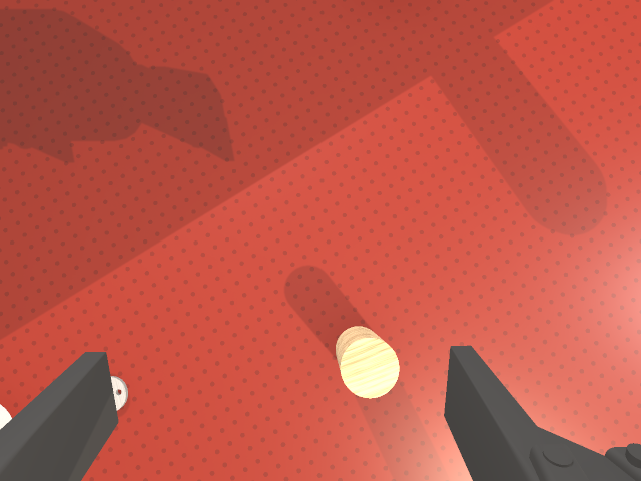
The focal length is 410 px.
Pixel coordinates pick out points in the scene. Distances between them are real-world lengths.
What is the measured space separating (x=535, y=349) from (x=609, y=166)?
0.476ft

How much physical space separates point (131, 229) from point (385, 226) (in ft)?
0.60

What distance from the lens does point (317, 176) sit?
0.980ft

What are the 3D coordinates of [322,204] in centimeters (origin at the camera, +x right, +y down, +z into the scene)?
(0.1, -2.6, 29.7)

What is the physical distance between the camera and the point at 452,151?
301 mm

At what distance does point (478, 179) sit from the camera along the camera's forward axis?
299 mm

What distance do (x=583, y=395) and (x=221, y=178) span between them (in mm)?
297

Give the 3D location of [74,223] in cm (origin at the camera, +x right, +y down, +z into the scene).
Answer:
(-17.7, -1.2, 29.4)

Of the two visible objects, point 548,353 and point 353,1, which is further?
point 353,1

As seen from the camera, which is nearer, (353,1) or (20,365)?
(20,365)

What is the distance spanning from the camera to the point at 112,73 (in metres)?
0.31

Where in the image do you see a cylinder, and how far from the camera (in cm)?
(366,362), 22.5 cm

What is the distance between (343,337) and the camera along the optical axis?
10.55 inches

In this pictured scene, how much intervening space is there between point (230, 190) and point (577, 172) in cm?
25.4

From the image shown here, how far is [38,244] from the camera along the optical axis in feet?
0.96

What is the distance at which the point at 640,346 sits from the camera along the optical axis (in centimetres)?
28.7

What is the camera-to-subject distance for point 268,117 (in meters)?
0.30
